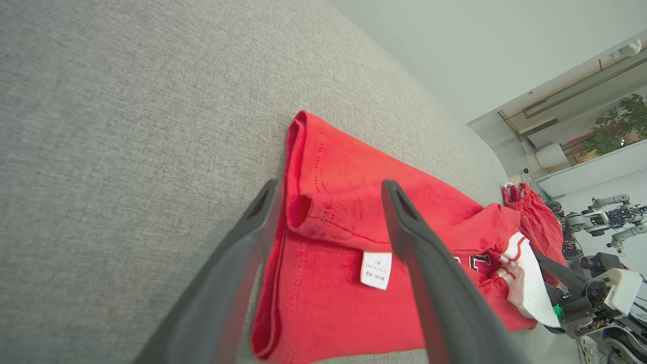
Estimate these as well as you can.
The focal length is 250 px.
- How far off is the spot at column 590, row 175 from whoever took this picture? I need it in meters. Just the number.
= 2.598
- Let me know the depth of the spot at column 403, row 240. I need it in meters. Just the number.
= 0.081
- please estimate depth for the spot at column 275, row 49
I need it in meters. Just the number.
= 0.193
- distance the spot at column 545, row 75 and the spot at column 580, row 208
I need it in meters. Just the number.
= 3.046
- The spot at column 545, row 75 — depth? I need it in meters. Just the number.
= 0.741
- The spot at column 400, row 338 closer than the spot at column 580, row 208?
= Yep
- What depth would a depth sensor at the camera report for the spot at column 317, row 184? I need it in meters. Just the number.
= 0.153
